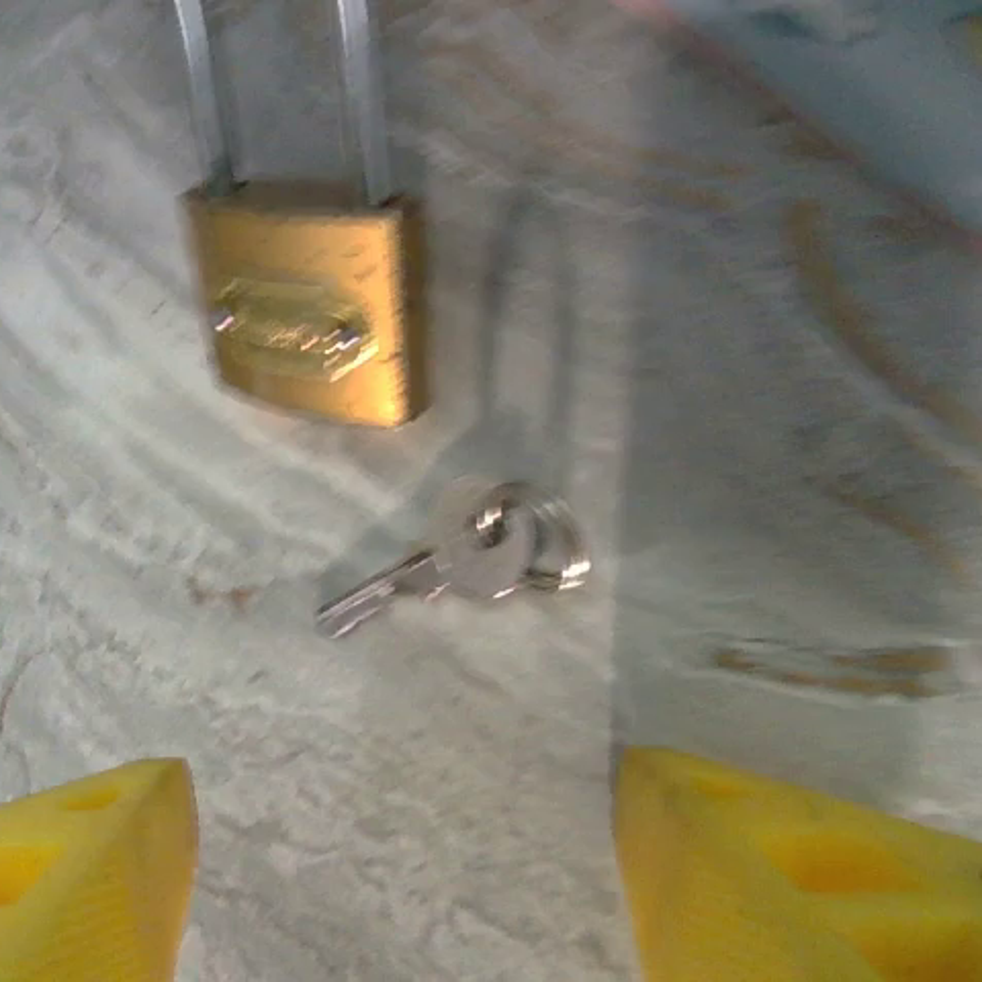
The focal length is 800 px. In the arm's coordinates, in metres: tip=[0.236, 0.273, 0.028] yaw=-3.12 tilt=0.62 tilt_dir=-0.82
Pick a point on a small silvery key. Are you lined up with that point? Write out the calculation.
Small silvery key: pixel (457, 559)
Going straight down, the gripper lands at: (449, 760)
Offset right in the image ≈ 0.003 m
Offset up in the image ≈ 0.027 m
Image right, in the arm's axes = (cos(yaw), sin(yaw)) = (cos(-3.12), sin(-3.12)) = (-1.000, -0.022)
Image up, in the arm's axes = (-sin(yaw), cos(yaw)) = (0.022, -1.000)
Move = offset right × image right + offset up × image up = 0.003 × (-1.000, -0.022) + 0.027 × (0.022, -1.000) = (-0.002, -0.027) m
New position = tip + move = (0.236, 0.273) + (-0.002, -0.027) = (0.234, 0.246) m
Distance to move = √((-0.002)² + (-0.027)²) = 0.027 m
Lined up (within 0.02 m)? 0.027 ≥ 0.02, so no
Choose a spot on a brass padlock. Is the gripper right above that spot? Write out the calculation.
Brass padlock: pixel (309, 305)
Going straight down, the gripper lands at: (449, 760)
Offset right in the image ≈ -0.009 m
Offset up in the image ≈ 0.058 m
Image right, in the arm's axes = (cos(yaw), sin(yaw)) = (cos(-3.12), sin(-3.12)) = (-1.000, -0.022)
Image up, in the arm's axes = (-sin(yaw), cos(yaw)) = (0.022, -1.000)
Move = offset right × image right + offset up × image up = -0.009 × (-1.000, -0.022) + 0.058 × (0.022, -1.000) = (0.010, -0.058) m
New position = tip + move = (0.236, 0.273) + (0.010, -0.058) = (0.246, 0.215) m
Distance to move = √(0.010² + (-0.058)²) = 0.059 m
Lined up (within 0.02 m)? 0.059 ≥ 0.02, so no
